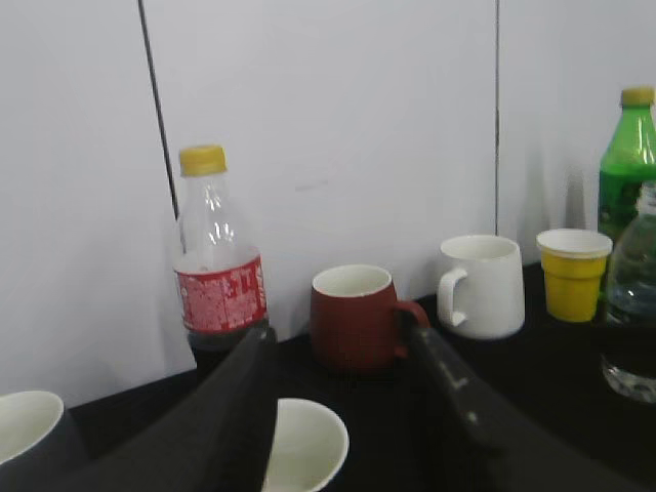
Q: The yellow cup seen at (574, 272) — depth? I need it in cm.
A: I'd say 52.3 cm.
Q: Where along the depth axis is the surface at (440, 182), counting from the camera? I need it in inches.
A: Its depth is about 24.0 in.
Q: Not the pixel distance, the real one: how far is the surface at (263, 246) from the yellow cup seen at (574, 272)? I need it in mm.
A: Straight line: 321 mm.
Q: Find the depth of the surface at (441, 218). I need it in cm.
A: 62.1 cm.
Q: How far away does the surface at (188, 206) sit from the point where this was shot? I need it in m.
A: It's roughly 0.359 m from the lens.
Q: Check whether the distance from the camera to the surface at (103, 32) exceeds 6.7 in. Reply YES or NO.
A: YES
